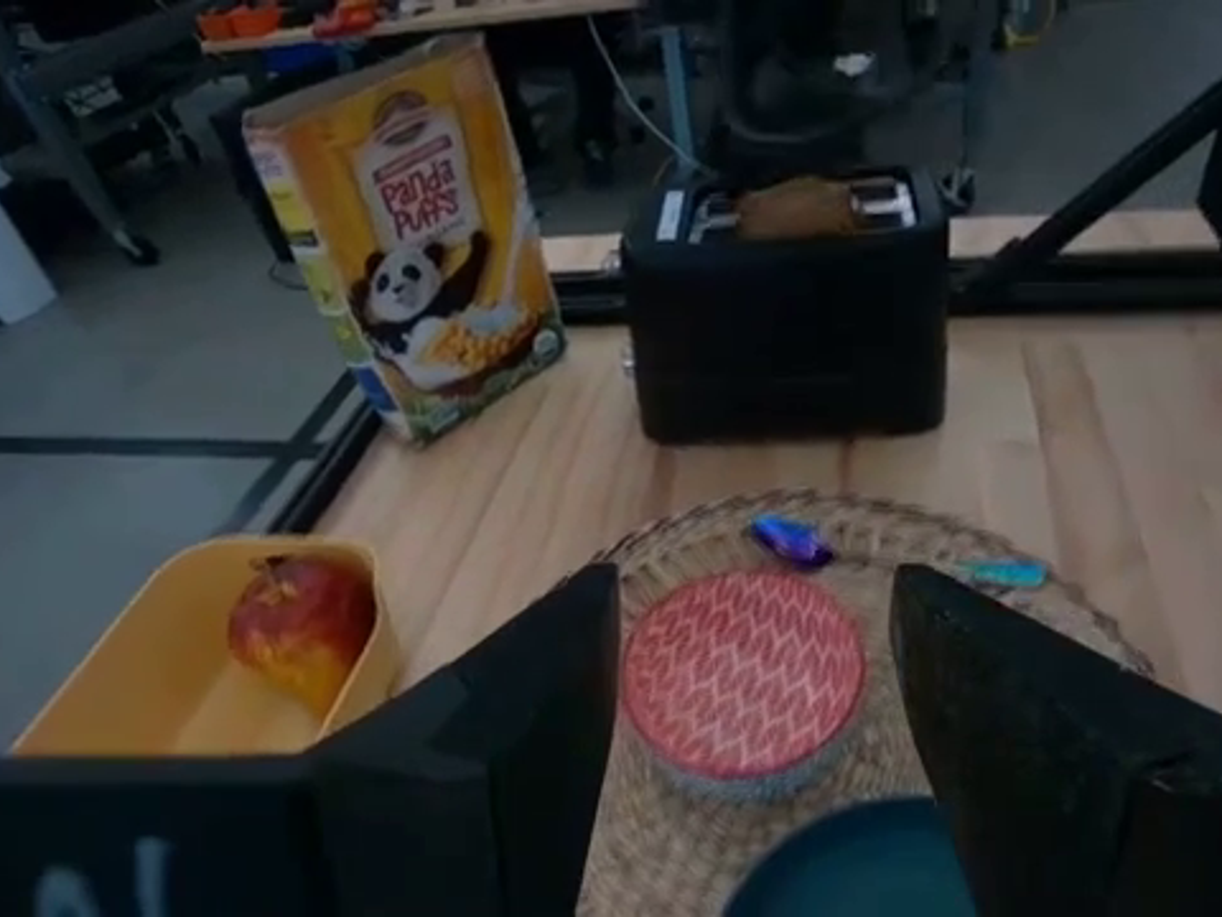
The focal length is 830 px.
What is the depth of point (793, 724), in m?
0.373
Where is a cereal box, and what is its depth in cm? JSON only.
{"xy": [380, 151], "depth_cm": 55.1}
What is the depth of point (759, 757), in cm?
36.3
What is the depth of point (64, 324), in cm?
293.8
